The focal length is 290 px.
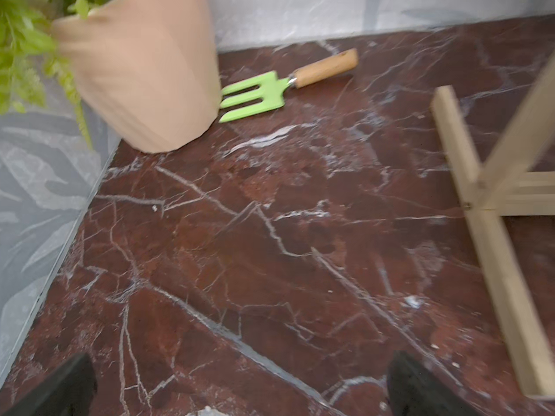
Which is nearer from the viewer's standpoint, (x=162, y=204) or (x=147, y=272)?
(x=147, y=272)

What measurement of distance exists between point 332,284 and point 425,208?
0.114 m

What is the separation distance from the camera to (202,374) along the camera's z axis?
0.811 ft

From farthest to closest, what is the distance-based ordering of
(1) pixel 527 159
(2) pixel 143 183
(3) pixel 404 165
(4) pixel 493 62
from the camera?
(4) pixel 493 62, (2) pixel 143 183, (3) pixel 404 165, (1) pixel 527 159

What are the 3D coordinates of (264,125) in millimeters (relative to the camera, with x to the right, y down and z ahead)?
(-19, -100, 383)

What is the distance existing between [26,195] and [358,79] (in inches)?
17.57

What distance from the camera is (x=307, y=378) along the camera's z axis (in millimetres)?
239

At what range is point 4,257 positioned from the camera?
30.7 cm

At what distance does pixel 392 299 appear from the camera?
26.2cm

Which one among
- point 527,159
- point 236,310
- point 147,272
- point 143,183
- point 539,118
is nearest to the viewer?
point 539,118

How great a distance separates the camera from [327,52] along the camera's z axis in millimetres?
439

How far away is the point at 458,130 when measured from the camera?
0.313m

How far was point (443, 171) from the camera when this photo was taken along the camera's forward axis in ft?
1.046

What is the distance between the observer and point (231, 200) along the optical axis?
332mm

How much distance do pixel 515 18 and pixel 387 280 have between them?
1.260ft

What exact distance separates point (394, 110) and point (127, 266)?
34.9 centimetres

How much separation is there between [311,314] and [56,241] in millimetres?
318

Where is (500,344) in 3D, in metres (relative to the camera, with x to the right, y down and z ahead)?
(0.159, 0.093, 0.241)

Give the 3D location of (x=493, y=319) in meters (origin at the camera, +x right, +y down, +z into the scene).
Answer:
(0.160, 0.078, 0.250)

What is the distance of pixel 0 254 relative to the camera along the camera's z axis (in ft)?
0.994

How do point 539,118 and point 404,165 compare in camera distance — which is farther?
point 404,165

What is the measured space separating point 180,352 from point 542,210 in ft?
1.067

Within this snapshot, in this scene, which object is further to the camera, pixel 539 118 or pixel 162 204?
pixel 162 204
